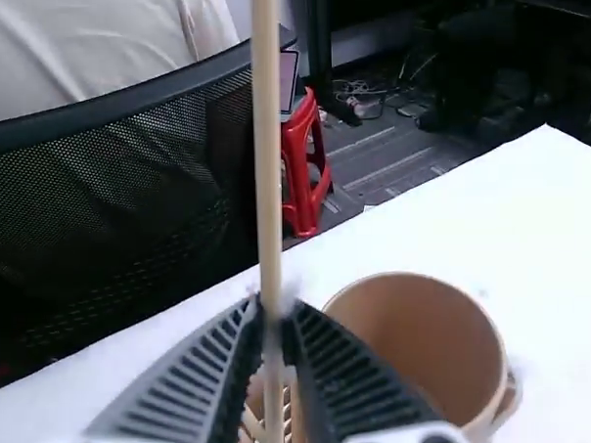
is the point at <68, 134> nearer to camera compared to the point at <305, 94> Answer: yes
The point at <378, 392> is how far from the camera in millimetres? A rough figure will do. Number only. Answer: 92
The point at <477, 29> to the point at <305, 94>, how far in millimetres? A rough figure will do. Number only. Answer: 633
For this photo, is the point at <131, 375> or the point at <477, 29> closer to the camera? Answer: point at <131, 375>
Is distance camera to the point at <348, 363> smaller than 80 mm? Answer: no
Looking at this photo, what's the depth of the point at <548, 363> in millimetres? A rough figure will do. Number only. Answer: 349
